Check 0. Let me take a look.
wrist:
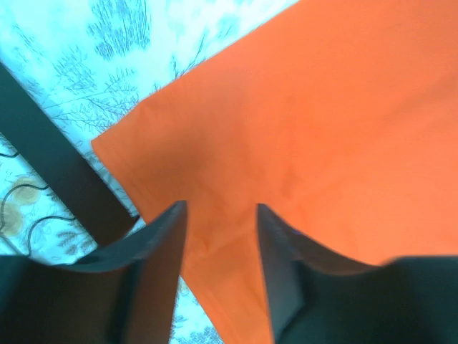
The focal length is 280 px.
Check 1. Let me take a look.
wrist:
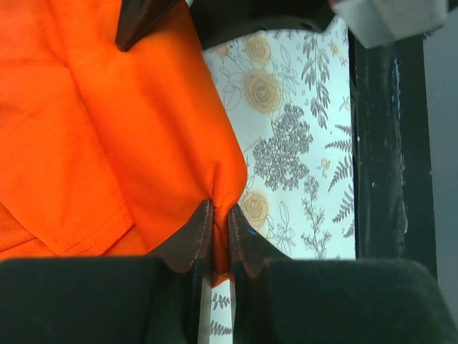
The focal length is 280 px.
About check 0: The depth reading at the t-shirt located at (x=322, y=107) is 23 cm.
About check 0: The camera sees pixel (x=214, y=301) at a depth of 28 cm.
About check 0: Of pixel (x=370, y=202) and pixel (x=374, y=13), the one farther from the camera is pixel (x=370, y=202).
